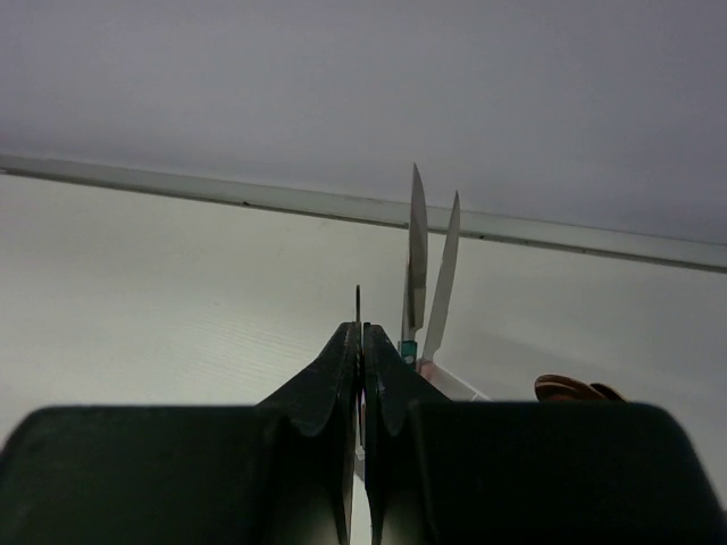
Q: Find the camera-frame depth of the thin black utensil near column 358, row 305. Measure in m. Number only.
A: 0.414
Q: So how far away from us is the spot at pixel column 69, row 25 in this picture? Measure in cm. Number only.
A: 33.8
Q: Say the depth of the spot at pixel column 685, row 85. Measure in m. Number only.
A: 0.254
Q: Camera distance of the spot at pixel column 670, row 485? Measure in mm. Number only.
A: 30
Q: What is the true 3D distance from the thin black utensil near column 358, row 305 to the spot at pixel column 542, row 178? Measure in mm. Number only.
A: 192
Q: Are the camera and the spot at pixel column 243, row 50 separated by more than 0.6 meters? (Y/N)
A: N
